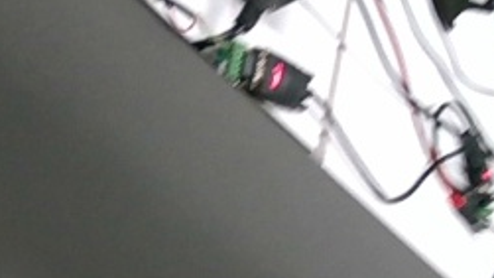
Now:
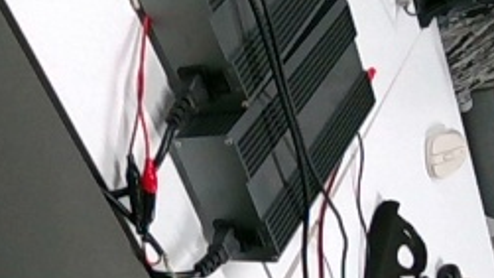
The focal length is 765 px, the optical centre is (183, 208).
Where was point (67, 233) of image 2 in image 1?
[81, 19]
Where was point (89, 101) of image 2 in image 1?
out of view
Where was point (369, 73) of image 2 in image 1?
out of view
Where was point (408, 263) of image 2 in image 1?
out of view
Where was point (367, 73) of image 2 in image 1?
out of view
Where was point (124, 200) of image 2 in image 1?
out of view
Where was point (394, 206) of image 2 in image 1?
out of view
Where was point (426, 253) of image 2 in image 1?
out of view
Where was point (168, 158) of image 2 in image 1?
out of view
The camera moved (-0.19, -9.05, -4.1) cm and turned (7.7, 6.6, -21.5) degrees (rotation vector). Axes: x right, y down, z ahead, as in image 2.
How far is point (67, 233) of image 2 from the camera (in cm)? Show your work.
In image 1: (81, 19)
Lens distortion: small
Corrected for the turn = (81, 19) rotated by (-7.7, -6.6, 21.5) degrees = (53, 81)
Parallax in y = 81 − 233 = -152 px
Pixels from centre = 81 − 208 = -127 px
Depth = (focal length × move down − pixels from centre × move ahead) / parallax = (765 × (-9.05) − (-127) × (-4.1)) / (-152) = (-6923.25 − 520.7) / (-152) = -7443.95 / (-152) = 49.0 cm
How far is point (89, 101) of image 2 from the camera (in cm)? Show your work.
In image 1: out of view, so can't triangulate
Depth by eye ≈ 51.2 cm
